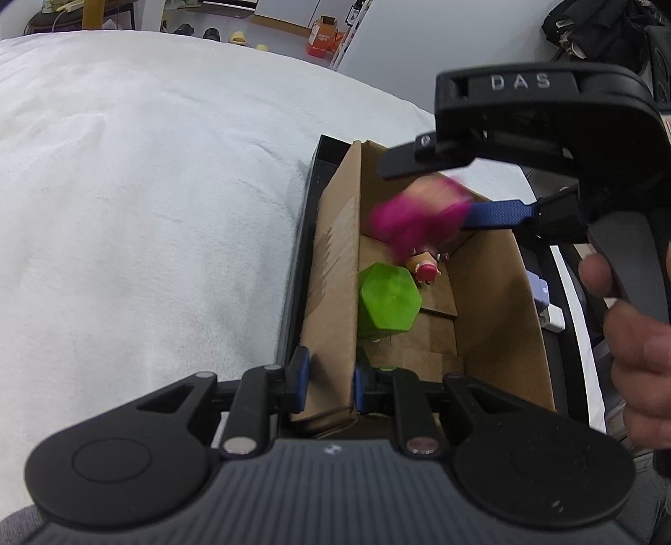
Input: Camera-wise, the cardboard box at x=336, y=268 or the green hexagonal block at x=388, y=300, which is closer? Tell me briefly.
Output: Closer: the cardboard box
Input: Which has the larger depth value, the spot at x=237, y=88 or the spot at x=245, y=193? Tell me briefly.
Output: The spot at x=237, y=88 lies farther out.
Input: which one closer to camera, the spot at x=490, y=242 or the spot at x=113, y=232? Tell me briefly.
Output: The spot at x=113, y=232 is nearer the lens.
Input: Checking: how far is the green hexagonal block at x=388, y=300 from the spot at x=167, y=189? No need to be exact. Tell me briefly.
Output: Around 218 mm.
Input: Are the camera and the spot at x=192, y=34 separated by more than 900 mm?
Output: Yes.
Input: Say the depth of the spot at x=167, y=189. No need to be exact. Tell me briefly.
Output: That's 253 mm.
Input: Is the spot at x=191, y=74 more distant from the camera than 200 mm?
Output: Yes.
